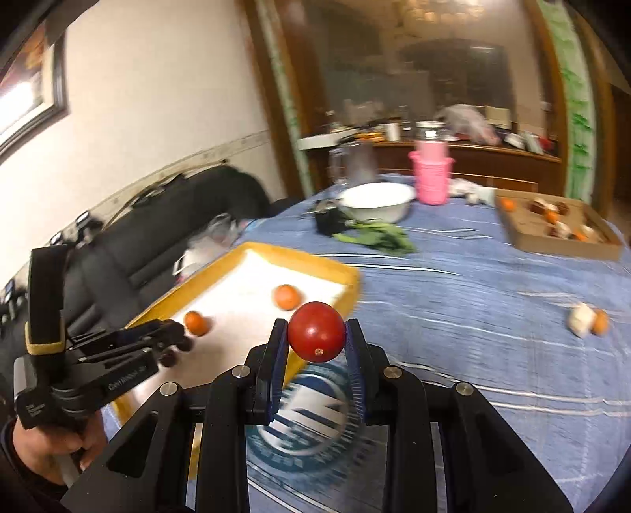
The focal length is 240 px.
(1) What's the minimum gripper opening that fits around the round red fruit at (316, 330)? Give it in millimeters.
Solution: The round red fruit at (316, 330) is approximately 27 mm in width.
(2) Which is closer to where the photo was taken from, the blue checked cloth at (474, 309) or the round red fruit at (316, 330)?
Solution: Of the blue checked cloth at (474, 309) and the round red fruit at (316, 330), the one in front from the camera's view is the round red fruit.
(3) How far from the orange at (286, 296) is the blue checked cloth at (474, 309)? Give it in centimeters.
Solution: distance from the blue checked cloth at (474, 309) to the orange at (286, 296) is roughly 23.0 cm
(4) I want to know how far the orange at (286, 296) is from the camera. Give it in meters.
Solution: In camera coordinates, the orange at (286, 296) has a depth of 0.298 m.
